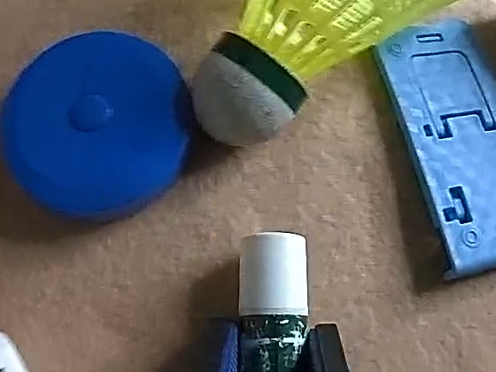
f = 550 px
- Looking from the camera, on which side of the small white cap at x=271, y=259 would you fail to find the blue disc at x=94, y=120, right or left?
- right
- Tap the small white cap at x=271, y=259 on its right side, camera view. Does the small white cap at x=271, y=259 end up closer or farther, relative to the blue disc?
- closer
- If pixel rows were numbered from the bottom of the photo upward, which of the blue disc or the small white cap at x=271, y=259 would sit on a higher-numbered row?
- the blue disc
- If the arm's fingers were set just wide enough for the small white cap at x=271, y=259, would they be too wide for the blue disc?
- no
